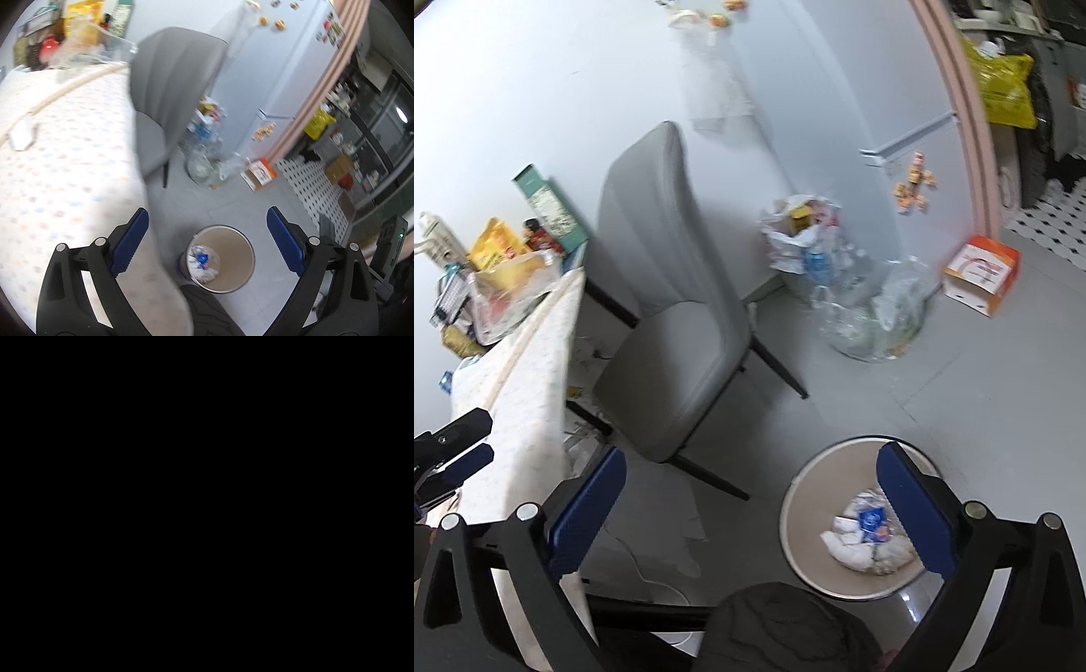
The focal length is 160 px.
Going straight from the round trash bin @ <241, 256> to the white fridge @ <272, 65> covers 952 millimetres.
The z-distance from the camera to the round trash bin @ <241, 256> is 528 millimetres.
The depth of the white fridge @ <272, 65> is 703 millimetres.
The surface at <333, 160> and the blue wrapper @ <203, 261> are 2708 millimetres apart.
